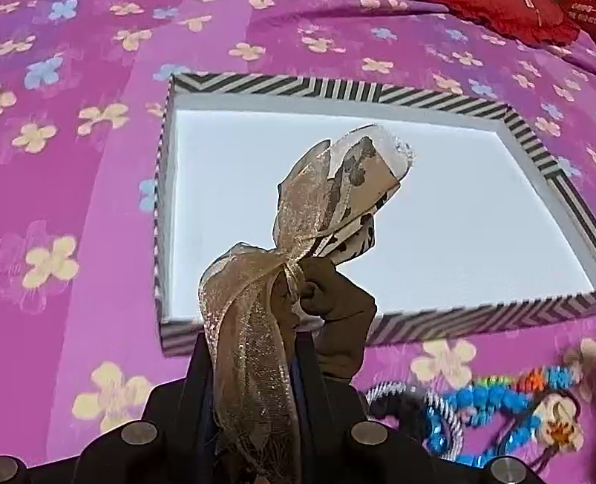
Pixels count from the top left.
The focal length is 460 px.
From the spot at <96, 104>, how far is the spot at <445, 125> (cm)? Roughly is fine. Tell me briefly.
Straight line: 32 cm.
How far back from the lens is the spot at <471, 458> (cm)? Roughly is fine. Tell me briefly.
21 cm or so.
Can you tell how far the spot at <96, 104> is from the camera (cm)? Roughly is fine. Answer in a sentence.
The camera is 35 cm from the spot at <96, 104>.
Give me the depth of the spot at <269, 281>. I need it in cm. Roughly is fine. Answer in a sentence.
That's 11 cm.
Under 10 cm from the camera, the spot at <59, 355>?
no
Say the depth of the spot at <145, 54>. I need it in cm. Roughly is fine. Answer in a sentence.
I'd estimate 41 cm.
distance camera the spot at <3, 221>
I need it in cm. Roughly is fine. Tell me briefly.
26 cm or so.
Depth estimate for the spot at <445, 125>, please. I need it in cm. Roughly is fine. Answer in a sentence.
I'd estimate 42 cm.
